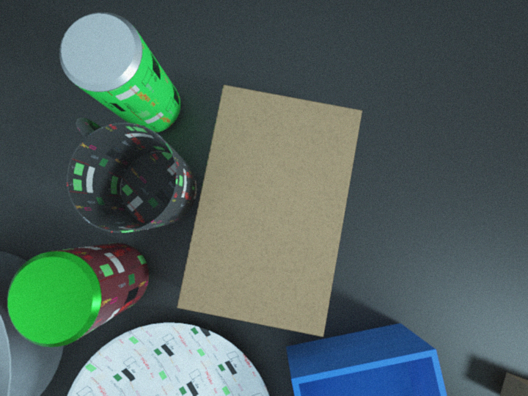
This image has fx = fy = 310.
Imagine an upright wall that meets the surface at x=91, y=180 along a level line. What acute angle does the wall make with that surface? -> 3°.
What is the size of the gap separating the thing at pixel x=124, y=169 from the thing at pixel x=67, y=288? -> 1.0 inches.
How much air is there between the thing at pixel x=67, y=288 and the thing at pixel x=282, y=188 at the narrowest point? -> 1.9 inches.
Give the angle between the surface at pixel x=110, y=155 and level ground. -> 87°.
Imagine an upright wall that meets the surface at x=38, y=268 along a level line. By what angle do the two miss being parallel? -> 90°.
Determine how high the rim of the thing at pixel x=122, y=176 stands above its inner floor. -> 3.5 inches.
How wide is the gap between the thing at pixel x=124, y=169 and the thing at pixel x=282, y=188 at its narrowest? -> 0.6 inches.
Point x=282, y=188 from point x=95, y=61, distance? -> 7.4 inches.
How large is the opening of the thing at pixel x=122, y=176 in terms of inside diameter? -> 3.6 inches.
